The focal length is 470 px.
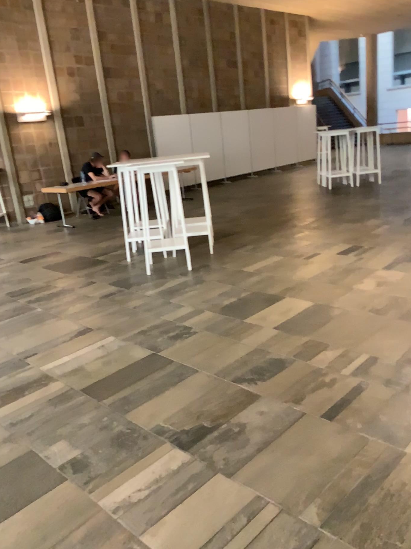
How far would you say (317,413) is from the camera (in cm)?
243

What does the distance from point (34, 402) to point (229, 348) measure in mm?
1288

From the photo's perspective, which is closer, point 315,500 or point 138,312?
point 315,500

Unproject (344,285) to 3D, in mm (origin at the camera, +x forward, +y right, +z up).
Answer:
(4180, 1231, -95)

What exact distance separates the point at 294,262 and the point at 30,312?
2659 millimetres

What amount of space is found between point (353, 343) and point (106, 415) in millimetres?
1646

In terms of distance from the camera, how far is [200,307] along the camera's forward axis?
13.2 feet

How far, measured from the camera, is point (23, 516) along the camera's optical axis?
197 centimetres

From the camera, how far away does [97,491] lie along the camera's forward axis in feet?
6.75

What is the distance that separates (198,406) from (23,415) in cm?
101

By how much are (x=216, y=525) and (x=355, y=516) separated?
525mm

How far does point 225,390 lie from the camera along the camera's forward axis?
2.74 metres

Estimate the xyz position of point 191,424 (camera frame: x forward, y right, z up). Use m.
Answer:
(2.45, -0.07, -0.77)

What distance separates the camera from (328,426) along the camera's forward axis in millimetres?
2316

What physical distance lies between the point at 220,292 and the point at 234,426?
204cm

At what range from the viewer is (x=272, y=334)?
3397 millimetres

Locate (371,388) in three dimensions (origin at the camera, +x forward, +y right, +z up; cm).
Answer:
(260, 91, -63)

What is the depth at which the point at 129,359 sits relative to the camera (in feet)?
10.7

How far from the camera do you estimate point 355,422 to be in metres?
2.32
